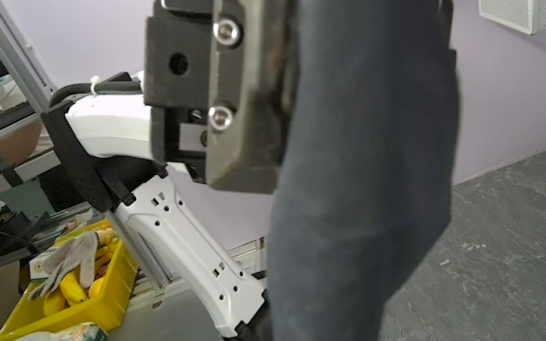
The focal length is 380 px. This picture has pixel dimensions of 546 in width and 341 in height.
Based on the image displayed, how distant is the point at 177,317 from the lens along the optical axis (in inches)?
29.75

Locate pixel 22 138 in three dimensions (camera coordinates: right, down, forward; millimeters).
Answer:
(-473, -62, 798)

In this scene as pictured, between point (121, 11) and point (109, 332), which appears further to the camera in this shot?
point (109, 332)

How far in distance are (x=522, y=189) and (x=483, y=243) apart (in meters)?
0.14

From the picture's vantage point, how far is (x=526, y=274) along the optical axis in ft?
1.73

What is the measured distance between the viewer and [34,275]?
88.3 centimetres

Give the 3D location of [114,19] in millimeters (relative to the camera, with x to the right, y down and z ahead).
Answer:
(-249, -231, 640)

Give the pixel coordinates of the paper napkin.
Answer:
(356,147)

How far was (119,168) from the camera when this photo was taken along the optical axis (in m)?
0.42

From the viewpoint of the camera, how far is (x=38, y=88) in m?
0.66

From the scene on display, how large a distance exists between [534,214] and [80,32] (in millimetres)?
804

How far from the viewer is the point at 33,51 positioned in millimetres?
661

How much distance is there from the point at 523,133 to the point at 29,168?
99.6cm

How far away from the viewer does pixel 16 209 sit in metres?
1.27

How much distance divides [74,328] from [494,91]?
888mm

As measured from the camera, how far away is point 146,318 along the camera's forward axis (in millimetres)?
786

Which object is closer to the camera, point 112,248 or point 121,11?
point 121,11

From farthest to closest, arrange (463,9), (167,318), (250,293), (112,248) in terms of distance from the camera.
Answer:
(112,248) → (167,318) → (463,9) → (250,293)
